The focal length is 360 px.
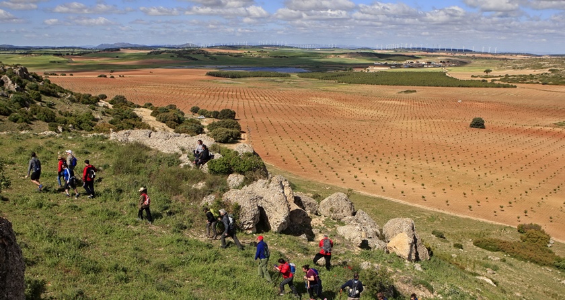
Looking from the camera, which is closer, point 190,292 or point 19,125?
point 190,292

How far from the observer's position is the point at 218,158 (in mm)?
18172

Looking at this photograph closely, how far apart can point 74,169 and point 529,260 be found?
23265mm

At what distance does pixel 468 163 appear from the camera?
40562mm

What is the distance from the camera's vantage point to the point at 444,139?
2104 inches

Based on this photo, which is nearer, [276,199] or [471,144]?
[276,199]

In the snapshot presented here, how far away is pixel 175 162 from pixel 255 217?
260 inches

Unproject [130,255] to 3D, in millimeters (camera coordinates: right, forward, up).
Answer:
(-4187, 10070, -2915)

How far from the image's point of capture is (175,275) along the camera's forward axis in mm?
9641

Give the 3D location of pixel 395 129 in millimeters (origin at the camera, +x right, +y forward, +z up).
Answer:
(18692, 60531, 3459)

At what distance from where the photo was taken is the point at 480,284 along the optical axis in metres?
15.1

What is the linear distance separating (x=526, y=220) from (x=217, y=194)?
23.4m

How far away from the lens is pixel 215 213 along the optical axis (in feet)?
42.6

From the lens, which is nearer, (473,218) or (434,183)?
(473,218)

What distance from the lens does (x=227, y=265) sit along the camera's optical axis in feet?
34.1

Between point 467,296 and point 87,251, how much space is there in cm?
1215

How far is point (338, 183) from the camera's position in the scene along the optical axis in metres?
31.7

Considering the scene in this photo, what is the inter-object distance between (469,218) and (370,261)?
15.9 meters

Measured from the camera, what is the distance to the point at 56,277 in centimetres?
826

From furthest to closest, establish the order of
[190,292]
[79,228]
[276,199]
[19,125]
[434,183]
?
1. [434,183]
2. [19,125]
3. [276,199]
4. [79,228]
5. [190,292]

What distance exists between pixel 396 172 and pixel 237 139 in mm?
20341

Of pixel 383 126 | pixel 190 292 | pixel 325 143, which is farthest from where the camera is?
pixel 383 126

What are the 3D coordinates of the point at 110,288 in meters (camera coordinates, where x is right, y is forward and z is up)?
(-3.91, 8.30, -3.14)
